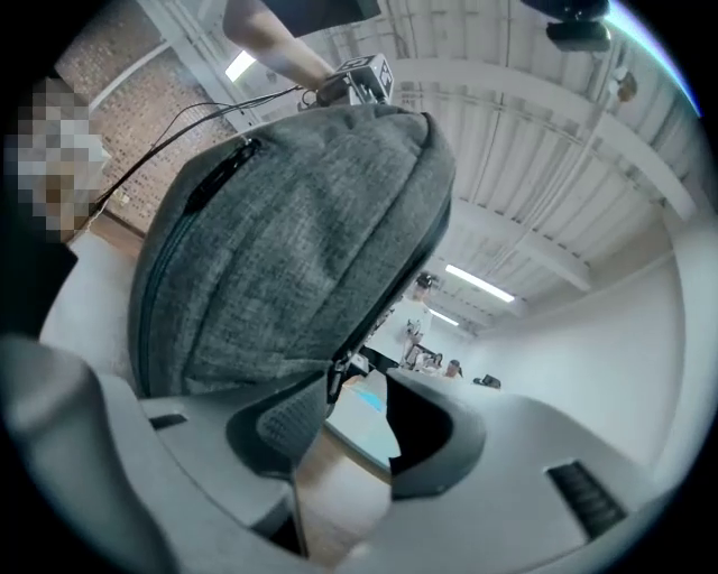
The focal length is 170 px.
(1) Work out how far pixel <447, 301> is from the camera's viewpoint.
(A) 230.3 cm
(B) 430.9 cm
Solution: B
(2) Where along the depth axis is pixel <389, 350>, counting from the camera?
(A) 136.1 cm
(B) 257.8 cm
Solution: A
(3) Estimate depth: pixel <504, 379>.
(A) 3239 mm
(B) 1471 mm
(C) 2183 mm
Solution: C
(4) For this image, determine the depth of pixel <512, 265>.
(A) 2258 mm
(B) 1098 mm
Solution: A
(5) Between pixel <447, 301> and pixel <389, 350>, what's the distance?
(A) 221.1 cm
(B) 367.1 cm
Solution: B
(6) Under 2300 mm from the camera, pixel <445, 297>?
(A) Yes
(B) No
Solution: B
